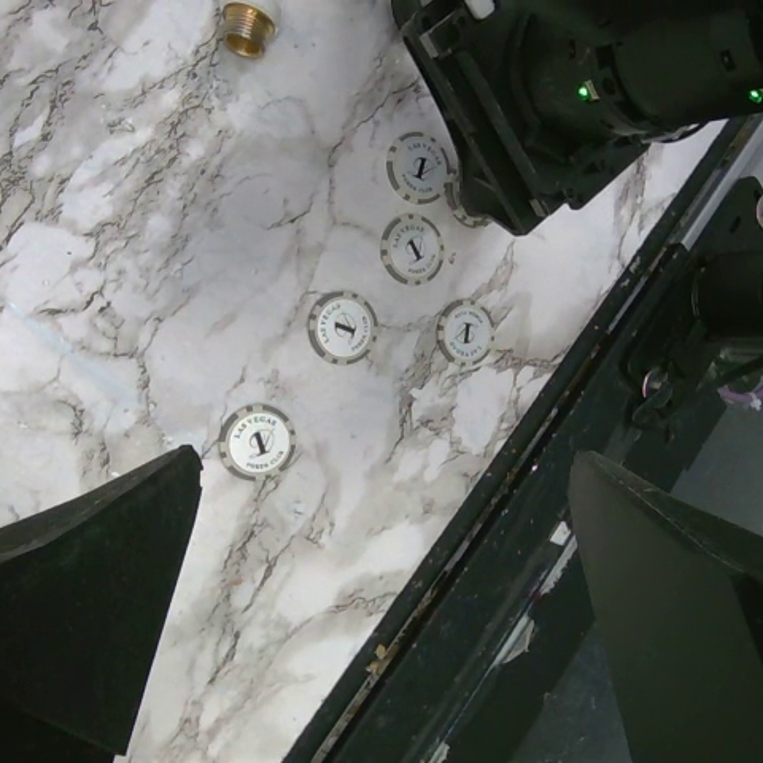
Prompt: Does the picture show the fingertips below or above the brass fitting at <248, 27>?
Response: Below.

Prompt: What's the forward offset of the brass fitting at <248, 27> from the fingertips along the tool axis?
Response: 23 cm.

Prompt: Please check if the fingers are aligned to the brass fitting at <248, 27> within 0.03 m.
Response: No.

